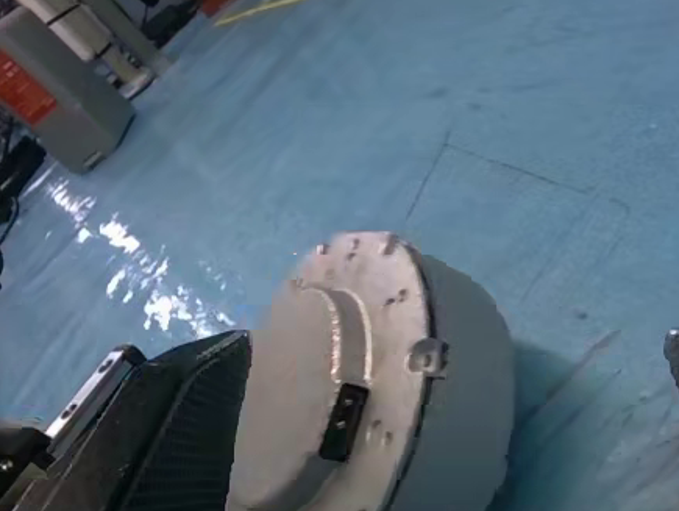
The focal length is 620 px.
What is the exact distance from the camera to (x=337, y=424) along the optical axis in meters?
0.130

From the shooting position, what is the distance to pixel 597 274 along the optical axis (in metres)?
0.178

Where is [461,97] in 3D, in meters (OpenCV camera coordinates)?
(0.060, -0.077, 0.301)

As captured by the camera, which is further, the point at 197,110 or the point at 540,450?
the point at 197,110

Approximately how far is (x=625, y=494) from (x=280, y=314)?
0.310 ft

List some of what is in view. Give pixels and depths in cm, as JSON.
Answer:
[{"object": "squat grey metal motor housing", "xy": [450, 407], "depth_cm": 12.6}]

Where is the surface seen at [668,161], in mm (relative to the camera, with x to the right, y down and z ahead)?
(105, -30, 189)

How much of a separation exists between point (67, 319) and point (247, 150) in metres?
0.175

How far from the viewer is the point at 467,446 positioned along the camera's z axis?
129mm

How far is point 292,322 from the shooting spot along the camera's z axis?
15.6 cm

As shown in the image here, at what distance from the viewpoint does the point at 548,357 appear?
16.9 cm

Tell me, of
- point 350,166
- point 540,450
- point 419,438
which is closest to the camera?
point 419,438

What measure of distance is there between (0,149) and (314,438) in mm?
1098

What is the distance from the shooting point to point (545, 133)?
239mm

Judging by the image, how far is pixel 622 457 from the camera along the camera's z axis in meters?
0.137

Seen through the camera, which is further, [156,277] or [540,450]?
[156,277]

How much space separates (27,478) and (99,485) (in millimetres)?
135

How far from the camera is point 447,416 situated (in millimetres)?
125
